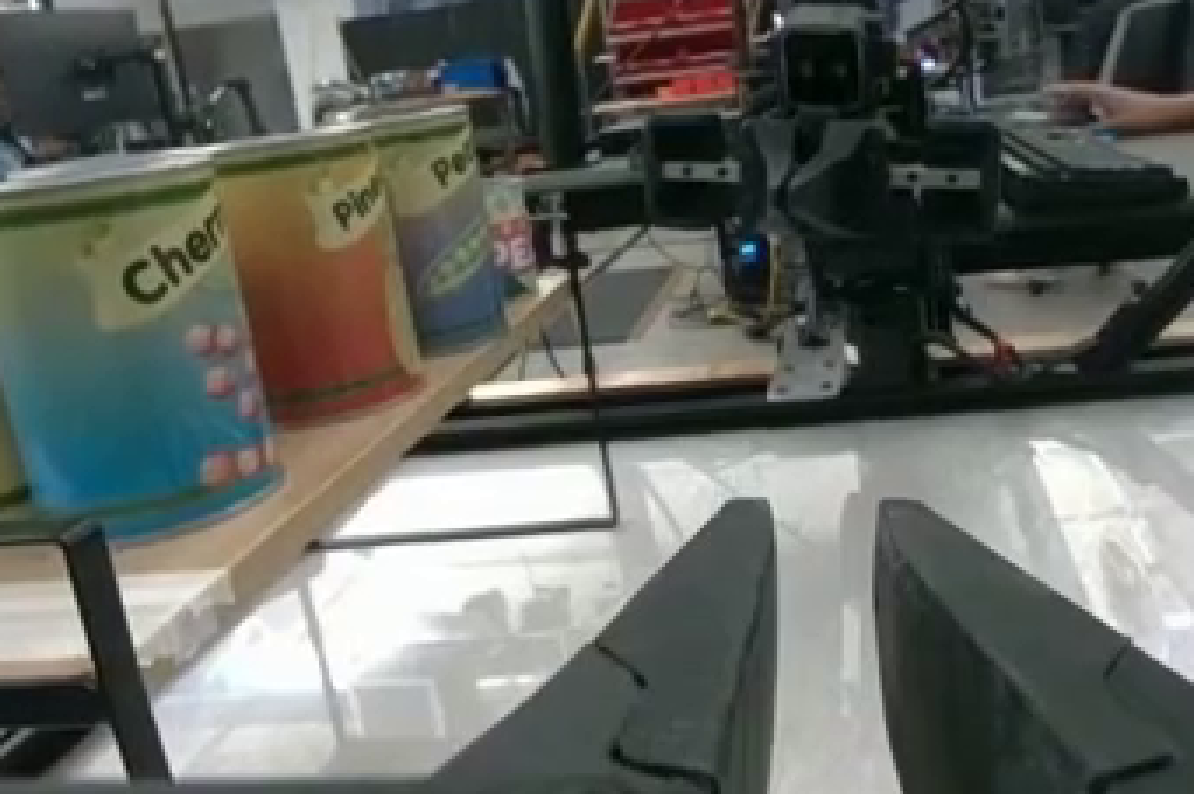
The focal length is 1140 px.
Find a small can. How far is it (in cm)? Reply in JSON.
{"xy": [99, 264], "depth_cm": 28.6}
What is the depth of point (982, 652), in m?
0.074
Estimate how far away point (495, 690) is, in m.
0.491
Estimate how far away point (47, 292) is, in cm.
28.4
